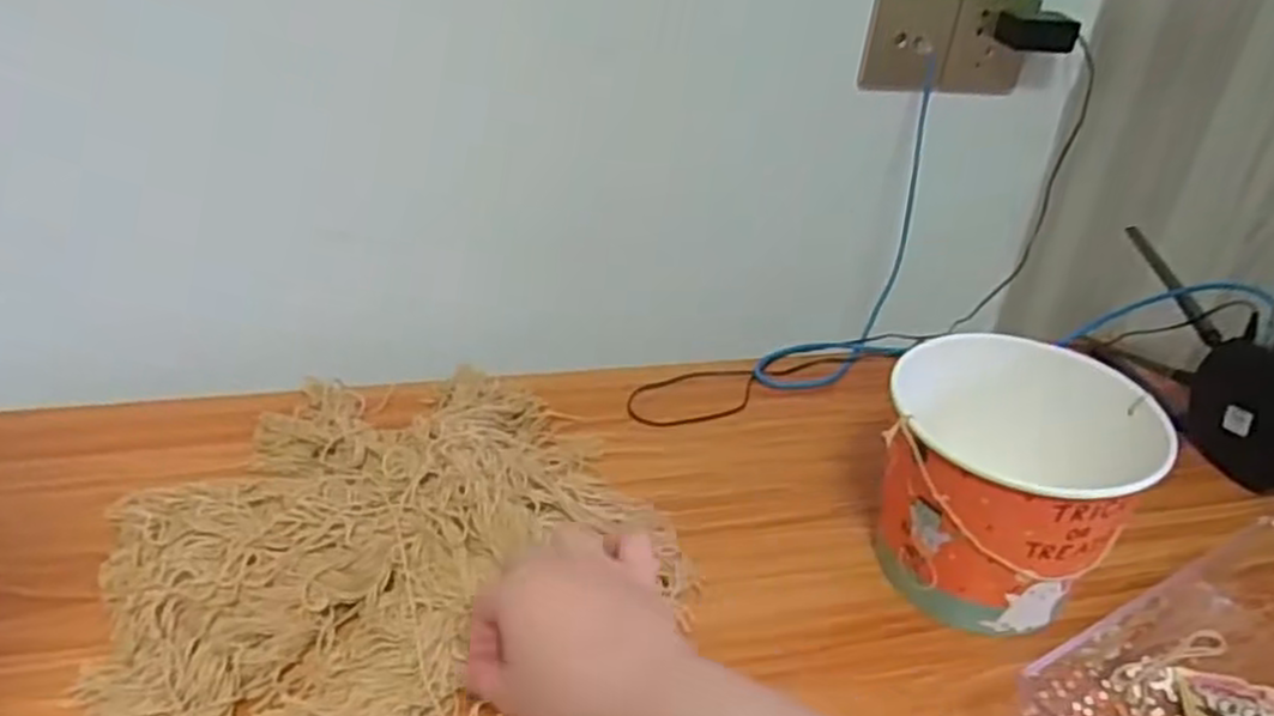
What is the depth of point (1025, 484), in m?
0.533
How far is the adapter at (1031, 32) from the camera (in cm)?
90.8
